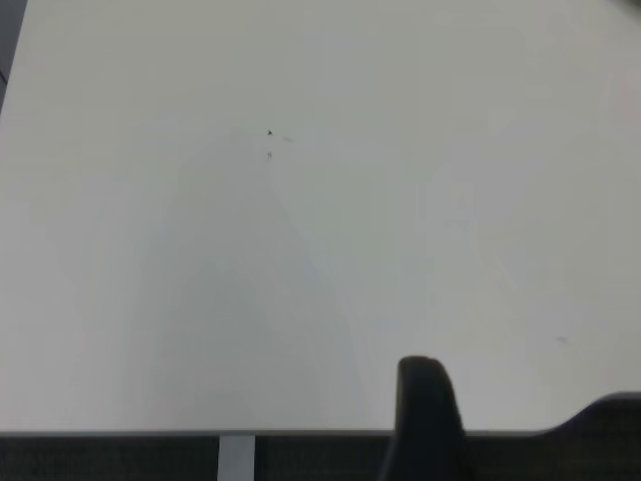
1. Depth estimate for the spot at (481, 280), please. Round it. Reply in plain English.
Relative to the camera, the spot at (481, 280) sits at a depth of 51cm.
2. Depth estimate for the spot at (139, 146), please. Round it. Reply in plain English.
Relative to the camera, the spot at (139, 146) sits at a depth of 55cm.
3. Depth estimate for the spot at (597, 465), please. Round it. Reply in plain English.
Relative to the camera, the spot at (597, 465) sits at a depth of 117cm.
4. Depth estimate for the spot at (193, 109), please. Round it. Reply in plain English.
Relative to the camera, the spot at (193, 109) sits at a depth of 57cm.
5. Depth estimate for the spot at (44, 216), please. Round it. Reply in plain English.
Relative to the camera, the spot at (44, 216) sits at a depth of 53cm.
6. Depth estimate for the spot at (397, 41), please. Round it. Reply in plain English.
Relative to the camera, the spot at (397, 41) sits at a depth of 60cm.
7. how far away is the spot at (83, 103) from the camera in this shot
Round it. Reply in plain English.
From the look of it, the spot at (83, 103) is 57cm from the camera.
